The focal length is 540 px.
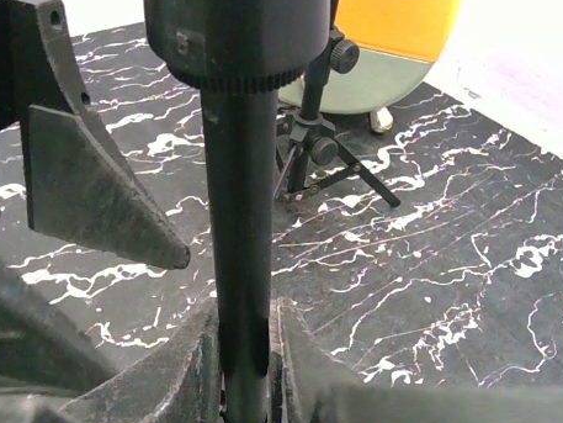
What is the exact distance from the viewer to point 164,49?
77mm

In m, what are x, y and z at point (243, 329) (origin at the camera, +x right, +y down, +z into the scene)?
(-0.008, 0.026, 0.117)

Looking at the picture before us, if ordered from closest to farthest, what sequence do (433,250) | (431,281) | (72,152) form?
(72,152) → (431,281) → (433,250)

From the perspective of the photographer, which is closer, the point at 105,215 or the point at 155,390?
the point at 155,390

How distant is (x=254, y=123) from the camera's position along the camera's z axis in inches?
3.33

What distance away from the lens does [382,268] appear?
0.428 meters

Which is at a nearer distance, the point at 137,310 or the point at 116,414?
the point at 116,414

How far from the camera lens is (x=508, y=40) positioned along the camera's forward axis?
24.30 inches

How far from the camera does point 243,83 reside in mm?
77

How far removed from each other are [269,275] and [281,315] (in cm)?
1.6

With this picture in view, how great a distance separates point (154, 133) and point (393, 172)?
0.783 feet

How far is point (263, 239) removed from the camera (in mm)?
102

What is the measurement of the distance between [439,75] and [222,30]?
0.664 m

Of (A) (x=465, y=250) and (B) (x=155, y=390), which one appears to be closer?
(B) (x=155, y=390)

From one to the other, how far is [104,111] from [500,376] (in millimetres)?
441

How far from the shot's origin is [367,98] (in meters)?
0.538

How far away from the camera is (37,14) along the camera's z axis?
196mm

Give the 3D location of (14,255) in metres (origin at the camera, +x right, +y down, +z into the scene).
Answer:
(-0.200, 0.033, 0.393)

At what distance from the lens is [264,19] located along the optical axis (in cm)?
7.2

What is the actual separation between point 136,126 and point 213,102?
481 mm

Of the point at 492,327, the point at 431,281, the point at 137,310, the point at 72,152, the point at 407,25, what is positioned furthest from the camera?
the point at 407,25

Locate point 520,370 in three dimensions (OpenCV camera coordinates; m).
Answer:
(0.167, 0.111, 0.366)

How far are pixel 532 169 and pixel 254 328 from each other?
1.716ft
